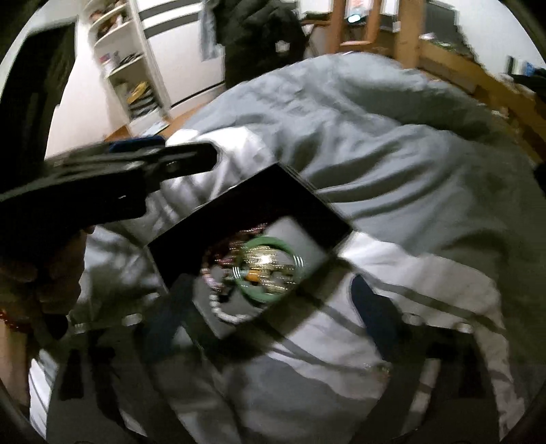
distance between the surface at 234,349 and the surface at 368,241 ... 188 mm
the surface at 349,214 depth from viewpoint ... 254 mm
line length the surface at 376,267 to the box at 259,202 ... 154 mm
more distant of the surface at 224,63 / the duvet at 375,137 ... the surface at 224,63
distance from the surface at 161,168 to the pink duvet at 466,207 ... no pink duvet in this image
